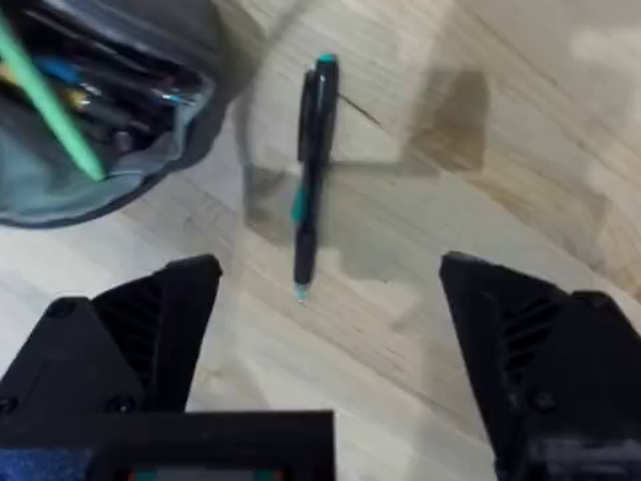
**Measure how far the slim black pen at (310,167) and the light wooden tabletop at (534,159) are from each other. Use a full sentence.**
The real-world distance between the slim black pen at (310,167) and the light wooden tabletop at (534,159) is approximately 11.4 centimetres.

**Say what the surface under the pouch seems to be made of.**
It seems to be made of light-coloured wood.

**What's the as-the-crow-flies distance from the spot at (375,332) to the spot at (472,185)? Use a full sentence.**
Between the spot at (375,332) and the spot at (472,185), the distance is 11.0 centimetres.

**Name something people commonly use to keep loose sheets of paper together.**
A paper clip

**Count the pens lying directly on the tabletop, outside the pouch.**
One

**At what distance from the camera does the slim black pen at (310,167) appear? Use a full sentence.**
The slim black pen at (310,167) lies at roughly 26.0 centimetres from the camera.

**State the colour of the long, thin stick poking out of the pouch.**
Green

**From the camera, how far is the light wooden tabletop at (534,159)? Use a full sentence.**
The light wooden tabletop at (534,159) has a depth from the camera of 24.3 centimetres.

